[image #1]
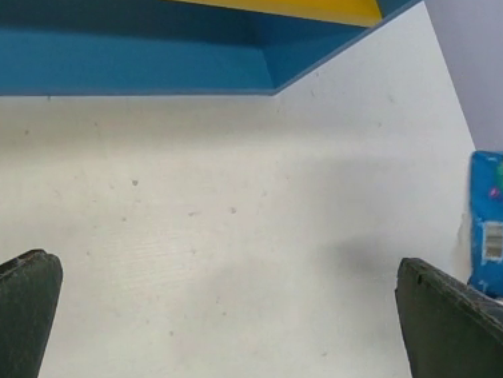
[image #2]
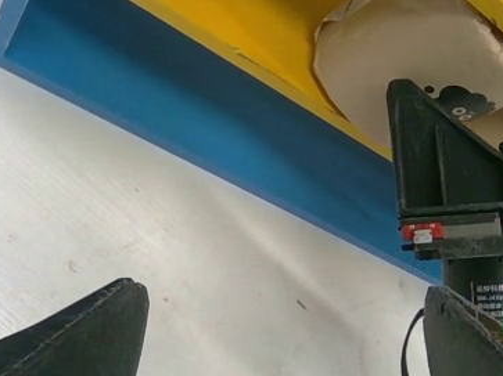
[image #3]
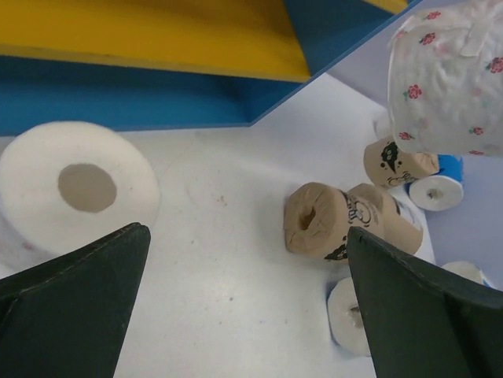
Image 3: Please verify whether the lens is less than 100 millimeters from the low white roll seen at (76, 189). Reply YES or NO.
NO
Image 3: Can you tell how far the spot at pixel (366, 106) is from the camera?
~815 millimeters
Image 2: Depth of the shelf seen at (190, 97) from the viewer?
~500 millimeters
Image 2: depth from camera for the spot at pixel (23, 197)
~413 millimeters
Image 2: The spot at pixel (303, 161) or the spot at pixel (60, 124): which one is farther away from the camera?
the spot at pixel (303, 161)
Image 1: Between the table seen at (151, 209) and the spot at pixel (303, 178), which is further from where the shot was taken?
the spot at pixel (303, 178)
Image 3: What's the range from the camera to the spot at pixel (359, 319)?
~469 millimeters
